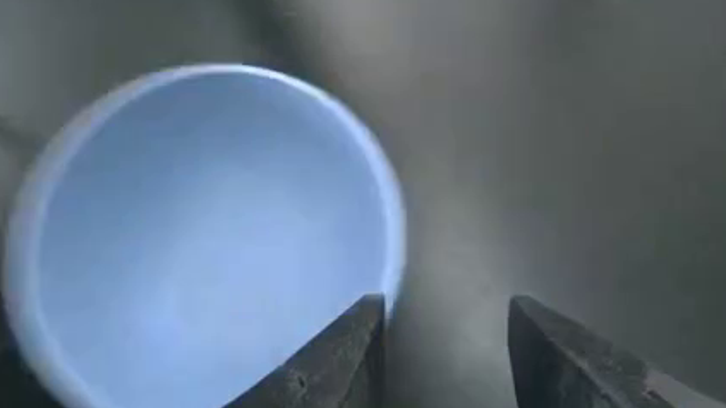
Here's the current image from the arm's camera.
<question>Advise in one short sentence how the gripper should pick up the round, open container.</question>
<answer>Place one finger inside and one outside the rim, then close gently and lift it level.</answer>
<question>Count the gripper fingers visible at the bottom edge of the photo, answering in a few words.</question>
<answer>Two gripper fingers.</answer>
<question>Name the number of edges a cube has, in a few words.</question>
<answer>Twelve edges.</answer>
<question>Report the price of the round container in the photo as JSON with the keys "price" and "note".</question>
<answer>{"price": null, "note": "The price can't be told from the photo."}</answer>
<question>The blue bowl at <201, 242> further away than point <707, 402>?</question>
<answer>yes</answer>
